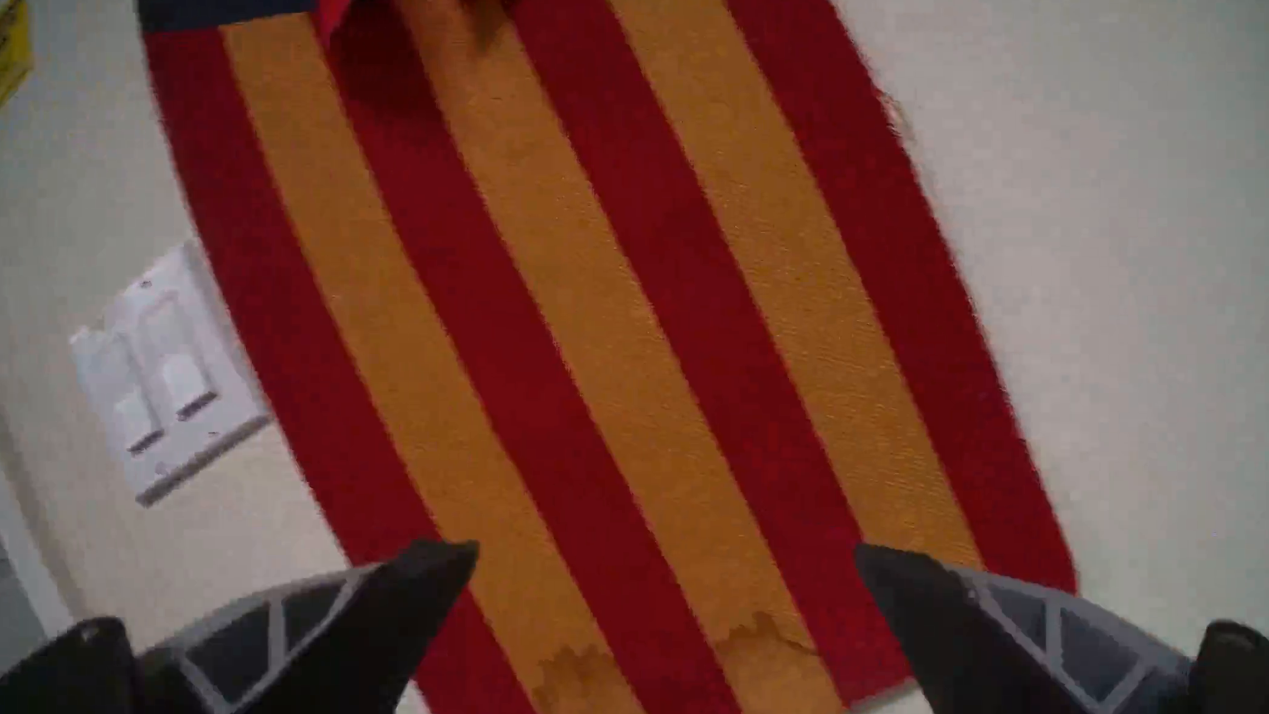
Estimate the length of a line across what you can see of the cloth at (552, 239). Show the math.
True span ≈ 33.6 cm
Endpoints: (261, 380), (872, 86)
Span in pixels = √((872 - 261)² + (380 - 86)²) = 678 px
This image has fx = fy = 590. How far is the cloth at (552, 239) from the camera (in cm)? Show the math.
Distance = focal length × true span / span in pixels = 590 × 33.6 / 678 = 29.2 cm
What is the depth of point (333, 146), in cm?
28.5
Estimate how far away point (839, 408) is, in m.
0.295
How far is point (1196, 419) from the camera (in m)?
0.296
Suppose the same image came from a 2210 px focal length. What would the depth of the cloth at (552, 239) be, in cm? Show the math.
Distance = focal length × true span / span in pixels = 2210 × 33.6 / 678 = 109.5 cm
